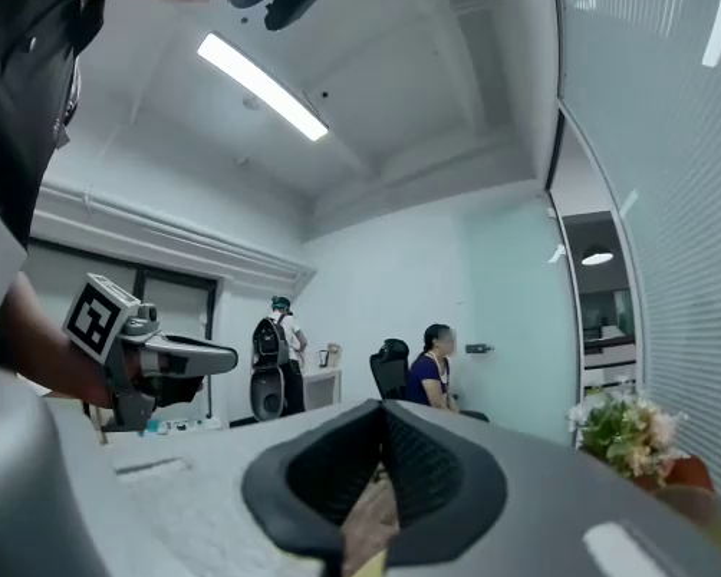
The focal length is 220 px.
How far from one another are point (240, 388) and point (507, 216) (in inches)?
144.32

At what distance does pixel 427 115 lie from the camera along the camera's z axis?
84.54 inches

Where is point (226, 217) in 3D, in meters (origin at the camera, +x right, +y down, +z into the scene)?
(-1.719, -0.902, 2.502)

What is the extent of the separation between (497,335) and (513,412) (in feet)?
2.299

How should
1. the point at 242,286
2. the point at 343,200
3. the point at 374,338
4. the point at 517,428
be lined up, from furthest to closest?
the point at 343,200
the point at 242,286
the point at 374,338
the point at 517,428

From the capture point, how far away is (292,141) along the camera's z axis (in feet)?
8.084

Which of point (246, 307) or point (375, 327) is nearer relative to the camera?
point (375, 327)

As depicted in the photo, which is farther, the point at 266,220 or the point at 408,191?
the point at 266,220

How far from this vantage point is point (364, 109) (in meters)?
2.124

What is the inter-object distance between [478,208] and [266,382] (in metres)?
2.646

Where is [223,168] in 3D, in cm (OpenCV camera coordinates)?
(-182.3, -156.7, 243.1)

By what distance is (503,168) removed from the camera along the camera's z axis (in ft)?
6.069

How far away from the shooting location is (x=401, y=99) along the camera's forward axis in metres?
1.978

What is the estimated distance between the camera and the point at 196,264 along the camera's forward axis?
2188mm

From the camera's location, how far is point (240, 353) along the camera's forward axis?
2613 millimetres

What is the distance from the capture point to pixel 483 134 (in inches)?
80.90

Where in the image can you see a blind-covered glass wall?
(697, 259)

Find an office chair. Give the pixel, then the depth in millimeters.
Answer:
(394, 365), 1609 millimeters

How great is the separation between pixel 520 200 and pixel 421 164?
132.4 centimetres
